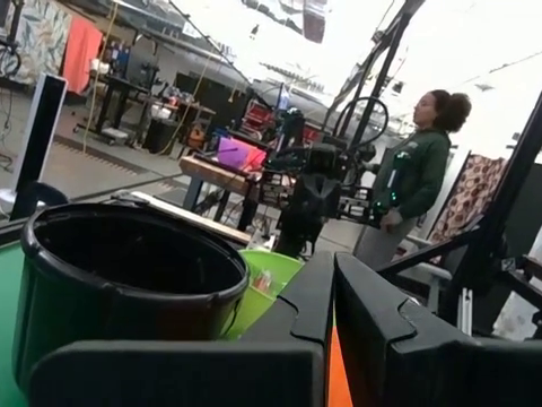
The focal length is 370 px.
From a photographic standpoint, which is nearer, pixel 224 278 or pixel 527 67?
pixel 224 278

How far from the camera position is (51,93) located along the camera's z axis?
2.69 metres

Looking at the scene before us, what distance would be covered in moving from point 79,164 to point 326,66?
3217 millimetres

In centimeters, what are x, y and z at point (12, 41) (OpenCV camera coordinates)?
(-250.1, -157.7, 377.8)

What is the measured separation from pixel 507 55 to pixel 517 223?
2.07 metres

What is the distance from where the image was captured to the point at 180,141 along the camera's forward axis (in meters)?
5.33

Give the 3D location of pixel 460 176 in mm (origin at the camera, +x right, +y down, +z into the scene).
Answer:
(2268, -317, 4203)

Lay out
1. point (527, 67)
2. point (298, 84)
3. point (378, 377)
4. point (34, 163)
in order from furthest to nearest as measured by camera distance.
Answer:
point (298, 84) > point (527, 67) > point (34, 163) > point (378, 377)

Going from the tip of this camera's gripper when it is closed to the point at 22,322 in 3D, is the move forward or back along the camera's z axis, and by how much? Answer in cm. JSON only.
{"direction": "forward", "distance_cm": 16.1}

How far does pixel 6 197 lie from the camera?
2.65 meters

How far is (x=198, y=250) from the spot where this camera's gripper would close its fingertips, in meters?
0.30

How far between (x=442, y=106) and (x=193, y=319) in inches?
88.78

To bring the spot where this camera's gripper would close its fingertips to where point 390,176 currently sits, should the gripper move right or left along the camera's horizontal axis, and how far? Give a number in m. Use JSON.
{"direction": "right", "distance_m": 0.662}

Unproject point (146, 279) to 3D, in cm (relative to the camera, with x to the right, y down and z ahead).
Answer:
(-13.1, 8.1, 39.9)

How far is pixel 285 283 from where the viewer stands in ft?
1.55

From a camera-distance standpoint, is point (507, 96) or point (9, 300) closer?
point (9, 300)

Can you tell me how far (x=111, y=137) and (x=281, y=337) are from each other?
18.636ft

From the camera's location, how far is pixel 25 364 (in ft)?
0.89

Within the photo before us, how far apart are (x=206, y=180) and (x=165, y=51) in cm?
400.6

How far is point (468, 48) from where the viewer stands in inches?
157.88

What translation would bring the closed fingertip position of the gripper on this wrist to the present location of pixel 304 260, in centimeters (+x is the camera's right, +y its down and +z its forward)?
(5.0, 9.8, 64.4)

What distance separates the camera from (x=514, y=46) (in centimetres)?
368.8

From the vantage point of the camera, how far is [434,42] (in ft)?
13.54

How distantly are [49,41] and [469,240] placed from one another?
5168 mm

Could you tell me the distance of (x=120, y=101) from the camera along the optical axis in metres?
5.17

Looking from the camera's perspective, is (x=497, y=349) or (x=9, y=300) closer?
(x=497, y=349)

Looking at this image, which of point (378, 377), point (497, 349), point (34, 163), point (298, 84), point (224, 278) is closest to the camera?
point (497, 349)
